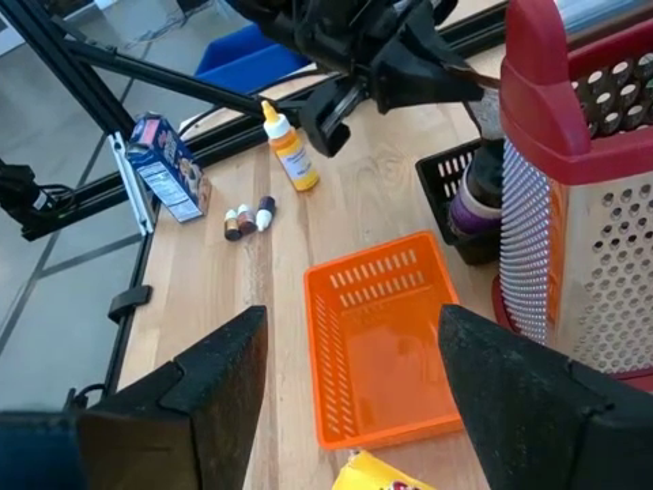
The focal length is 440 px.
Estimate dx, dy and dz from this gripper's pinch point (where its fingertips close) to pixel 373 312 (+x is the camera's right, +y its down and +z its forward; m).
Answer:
(0.035, 0.041, 0.285)

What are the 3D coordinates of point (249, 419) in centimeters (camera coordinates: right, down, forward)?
(-1.5, 3.5, 8.6)

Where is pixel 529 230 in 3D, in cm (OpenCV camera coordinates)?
(10.8, -0.8, 23.8)

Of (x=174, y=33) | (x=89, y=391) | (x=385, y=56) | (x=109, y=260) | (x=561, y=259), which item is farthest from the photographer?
(x=174, y=33)

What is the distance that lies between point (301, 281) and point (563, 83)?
1.050 ft

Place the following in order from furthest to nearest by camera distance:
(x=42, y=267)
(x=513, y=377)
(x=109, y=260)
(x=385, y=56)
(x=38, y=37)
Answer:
(x=42, y=267)
(x=109, y=260)
(x=38, y=37)
(x=385, y=56)
(x=513, y=377)

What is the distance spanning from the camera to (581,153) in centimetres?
17.6

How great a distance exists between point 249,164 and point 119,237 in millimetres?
1945

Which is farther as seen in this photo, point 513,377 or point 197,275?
point 197,275

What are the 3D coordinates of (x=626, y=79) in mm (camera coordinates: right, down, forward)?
(160, -88, 240)

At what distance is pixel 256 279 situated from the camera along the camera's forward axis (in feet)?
1.565

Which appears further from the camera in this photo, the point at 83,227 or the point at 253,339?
the point at 83,227

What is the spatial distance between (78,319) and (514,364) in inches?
89.25

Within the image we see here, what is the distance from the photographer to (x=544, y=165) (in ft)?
0.629

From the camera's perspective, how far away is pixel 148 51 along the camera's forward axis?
384.2 cm

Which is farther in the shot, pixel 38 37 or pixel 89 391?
pixel 38 37

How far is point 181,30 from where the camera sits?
151.62 inches

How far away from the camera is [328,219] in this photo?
0.496 metres

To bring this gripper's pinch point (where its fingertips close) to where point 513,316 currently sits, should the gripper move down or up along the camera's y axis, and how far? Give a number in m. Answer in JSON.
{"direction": "down", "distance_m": 0.032}

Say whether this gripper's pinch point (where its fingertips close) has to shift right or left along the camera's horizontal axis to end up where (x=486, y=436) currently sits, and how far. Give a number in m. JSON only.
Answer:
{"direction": "right", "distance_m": 0.024}

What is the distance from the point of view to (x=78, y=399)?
0.417 m

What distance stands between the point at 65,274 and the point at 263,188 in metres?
2.156

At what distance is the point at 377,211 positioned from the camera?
1.560 ft

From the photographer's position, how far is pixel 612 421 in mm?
56

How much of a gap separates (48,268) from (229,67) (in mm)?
1495

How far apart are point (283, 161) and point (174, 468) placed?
1.562ft

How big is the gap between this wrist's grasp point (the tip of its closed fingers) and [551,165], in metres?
0.130
